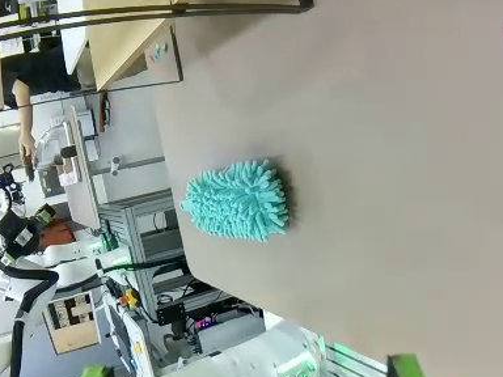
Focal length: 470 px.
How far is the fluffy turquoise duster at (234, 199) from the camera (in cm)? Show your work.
True span ≈ 11.1 cm
Endpoints: (234, 164), (234, 237)
Apparent span = 237 - 164 = 73 px
Depth = focal length × true span / apparent span = 470 × 11.1 / 73 = 71.5 cm
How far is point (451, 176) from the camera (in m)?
0.38
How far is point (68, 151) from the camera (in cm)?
215.5
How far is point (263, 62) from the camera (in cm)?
59.0
